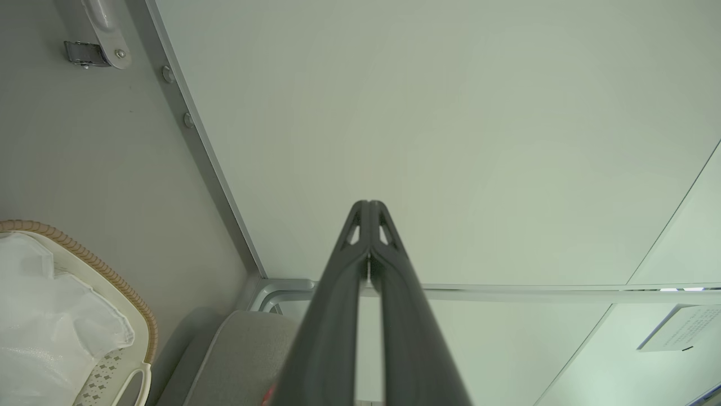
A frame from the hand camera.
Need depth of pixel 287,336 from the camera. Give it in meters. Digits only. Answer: 0.609
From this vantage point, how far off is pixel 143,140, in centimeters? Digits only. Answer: 55.4
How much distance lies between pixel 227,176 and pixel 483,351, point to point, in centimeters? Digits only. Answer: 110.7
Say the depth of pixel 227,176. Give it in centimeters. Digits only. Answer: 70.4
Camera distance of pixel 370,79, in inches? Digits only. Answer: 21.0
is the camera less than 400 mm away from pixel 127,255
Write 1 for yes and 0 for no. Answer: 0
